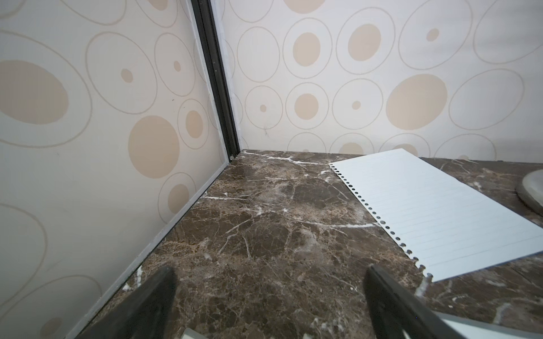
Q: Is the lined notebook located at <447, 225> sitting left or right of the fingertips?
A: right
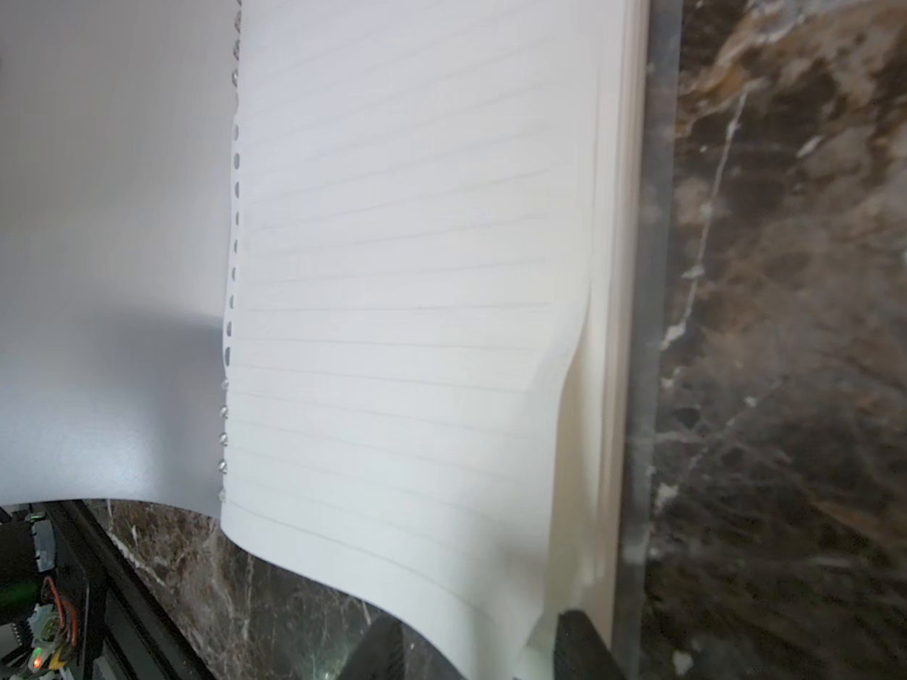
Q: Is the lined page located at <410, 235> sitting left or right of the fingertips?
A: left
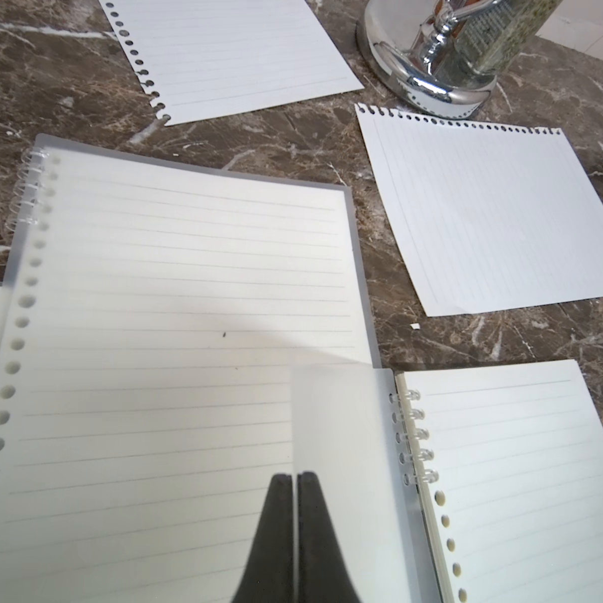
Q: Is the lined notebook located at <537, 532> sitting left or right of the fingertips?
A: right
